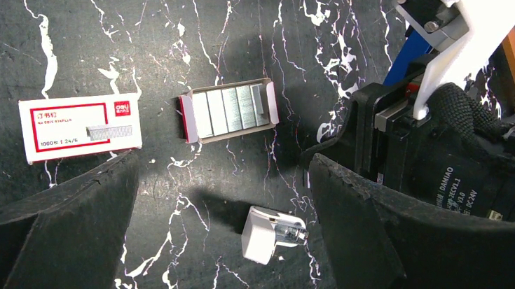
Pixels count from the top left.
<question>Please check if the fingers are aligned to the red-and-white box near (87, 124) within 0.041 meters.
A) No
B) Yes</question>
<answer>A) No</answer>
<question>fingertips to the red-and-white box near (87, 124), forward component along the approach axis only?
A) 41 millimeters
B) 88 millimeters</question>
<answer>A) 41 millimeters</answer>
